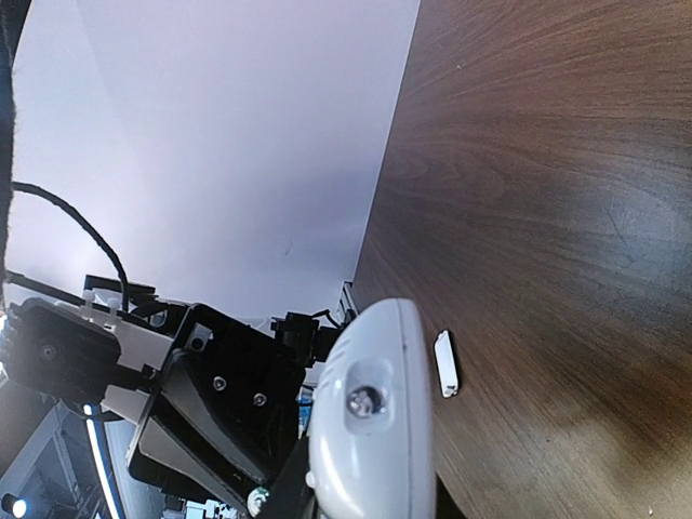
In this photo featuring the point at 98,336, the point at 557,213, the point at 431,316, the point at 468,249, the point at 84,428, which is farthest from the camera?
the point at 84,428

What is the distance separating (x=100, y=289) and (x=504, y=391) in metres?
0.488

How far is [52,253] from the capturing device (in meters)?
0.700

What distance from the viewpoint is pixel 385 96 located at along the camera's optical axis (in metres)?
0.689

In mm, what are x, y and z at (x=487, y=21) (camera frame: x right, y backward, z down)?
(151, -332, -263)

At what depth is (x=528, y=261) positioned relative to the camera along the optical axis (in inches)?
9.28

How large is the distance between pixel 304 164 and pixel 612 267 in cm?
63.4

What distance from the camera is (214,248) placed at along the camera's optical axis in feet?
2.467

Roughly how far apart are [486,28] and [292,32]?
1.498 feet

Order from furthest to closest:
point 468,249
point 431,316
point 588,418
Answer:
point 431,316 → point 468,249 → point 588,418

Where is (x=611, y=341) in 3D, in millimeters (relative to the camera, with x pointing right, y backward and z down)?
(134, -152, 43)

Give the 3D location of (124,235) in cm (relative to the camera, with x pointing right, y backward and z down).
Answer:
(-51.0, -71.8, -5.0)

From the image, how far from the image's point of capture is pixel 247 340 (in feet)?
0.598

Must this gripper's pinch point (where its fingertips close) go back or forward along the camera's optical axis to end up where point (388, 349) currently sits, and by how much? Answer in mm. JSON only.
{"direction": "back", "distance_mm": 36}

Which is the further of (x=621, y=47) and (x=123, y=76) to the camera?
(x=123, y=76)

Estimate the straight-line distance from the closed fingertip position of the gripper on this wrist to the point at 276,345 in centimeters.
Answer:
10.7

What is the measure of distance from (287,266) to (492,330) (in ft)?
1.889

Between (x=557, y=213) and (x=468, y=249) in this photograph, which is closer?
(x=557, y=213)

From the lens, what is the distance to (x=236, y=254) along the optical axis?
0.763m

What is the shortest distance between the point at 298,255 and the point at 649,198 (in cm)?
68.8

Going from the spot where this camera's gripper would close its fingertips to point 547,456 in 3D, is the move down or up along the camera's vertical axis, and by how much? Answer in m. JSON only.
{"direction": "down", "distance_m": 0.063}

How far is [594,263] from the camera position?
0.175 meters

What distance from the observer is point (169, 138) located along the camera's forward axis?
67.3cm

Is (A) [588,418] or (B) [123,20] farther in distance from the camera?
(B) [123,20]

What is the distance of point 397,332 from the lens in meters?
0.059

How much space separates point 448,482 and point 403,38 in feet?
2.465

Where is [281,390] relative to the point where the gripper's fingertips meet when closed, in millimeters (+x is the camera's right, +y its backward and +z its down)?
(-36, -81, 12)
